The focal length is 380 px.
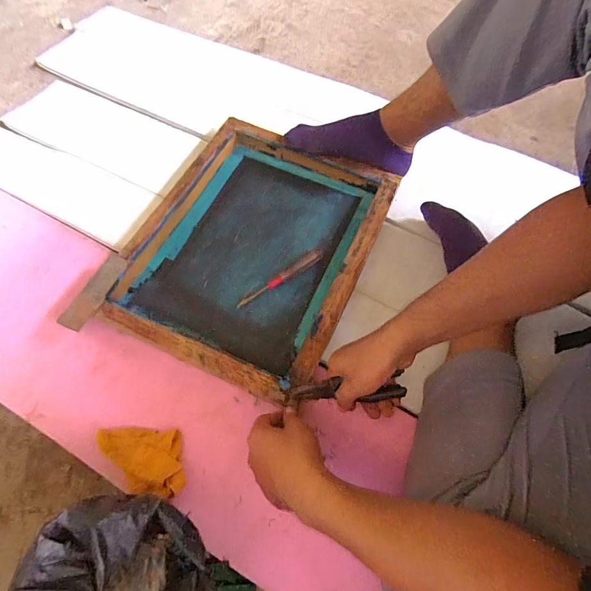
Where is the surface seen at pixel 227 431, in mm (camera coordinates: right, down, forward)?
(-92, 185, 511)

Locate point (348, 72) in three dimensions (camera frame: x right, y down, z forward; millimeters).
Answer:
(121, -508, 857)

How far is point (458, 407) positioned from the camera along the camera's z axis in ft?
1.558

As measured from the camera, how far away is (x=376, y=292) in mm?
600

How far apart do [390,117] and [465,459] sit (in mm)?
526

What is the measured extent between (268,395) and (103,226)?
16.33 inches

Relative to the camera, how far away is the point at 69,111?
0.772 m

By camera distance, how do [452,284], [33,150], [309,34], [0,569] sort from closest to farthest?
[452,284], [0,569], [33,150], [309,34]

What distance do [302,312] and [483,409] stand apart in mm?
281

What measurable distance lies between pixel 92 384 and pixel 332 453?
0.347 meters

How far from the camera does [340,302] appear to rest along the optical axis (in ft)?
1.849

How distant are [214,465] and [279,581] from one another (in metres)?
0.150

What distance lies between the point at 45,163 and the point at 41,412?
464mm

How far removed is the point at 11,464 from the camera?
1.649 ft

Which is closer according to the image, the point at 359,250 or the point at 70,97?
the point at 359,250

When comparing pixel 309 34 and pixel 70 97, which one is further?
pixel 309 34

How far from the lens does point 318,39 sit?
0.908 metres

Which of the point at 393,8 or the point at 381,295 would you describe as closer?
the point at 381,295

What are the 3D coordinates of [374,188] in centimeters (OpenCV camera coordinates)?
(14.3, -19.4, 68.2)

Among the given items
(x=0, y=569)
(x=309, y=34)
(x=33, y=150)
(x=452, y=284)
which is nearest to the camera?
(x=452, y=284)

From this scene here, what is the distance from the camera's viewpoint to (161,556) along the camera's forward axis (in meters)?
0.372

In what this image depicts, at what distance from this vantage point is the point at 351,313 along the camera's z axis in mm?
588

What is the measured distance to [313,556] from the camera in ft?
1.478
